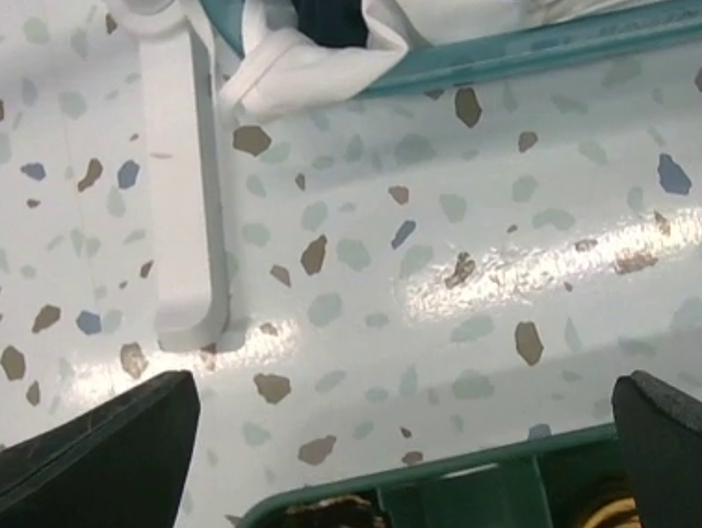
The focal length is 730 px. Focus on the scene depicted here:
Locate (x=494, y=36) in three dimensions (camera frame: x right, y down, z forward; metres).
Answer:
(0.055, -0.086, 0.279)

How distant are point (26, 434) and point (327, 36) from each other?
0.265m

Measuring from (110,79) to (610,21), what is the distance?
27.0cm

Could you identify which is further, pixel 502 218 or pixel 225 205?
pixel 225 205

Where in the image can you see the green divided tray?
[413,486]

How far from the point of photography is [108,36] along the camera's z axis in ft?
1.376

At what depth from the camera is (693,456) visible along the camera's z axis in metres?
0.104

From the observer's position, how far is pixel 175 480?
0.137 metres

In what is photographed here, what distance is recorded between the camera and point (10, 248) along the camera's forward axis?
417mm

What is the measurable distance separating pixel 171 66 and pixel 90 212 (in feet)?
0.299

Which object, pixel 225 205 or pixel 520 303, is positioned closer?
pixel 520 303

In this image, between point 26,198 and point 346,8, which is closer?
point 346,8

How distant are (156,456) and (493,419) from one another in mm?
238

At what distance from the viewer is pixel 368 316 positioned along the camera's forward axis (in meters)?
0.362

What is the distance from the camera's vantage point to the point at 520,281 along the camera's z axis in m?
0.346

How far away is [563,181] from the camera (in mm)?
347

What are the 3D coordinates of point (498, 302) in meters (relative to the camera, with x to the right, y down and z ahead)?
(0.071, 0.018, 0.347)

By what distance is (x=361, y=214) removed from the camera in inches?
14.55
